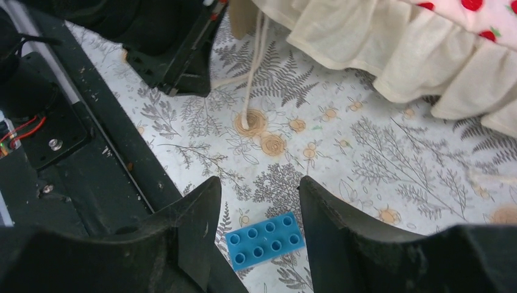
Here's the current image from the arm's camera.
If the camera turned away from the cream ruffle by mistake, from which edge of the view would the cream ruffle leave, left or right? right
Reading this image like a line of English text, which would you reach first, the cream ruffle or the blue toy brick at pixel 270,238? the blue toy brick
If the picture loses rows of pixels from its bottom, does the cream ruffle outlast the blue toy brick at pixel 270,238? yes
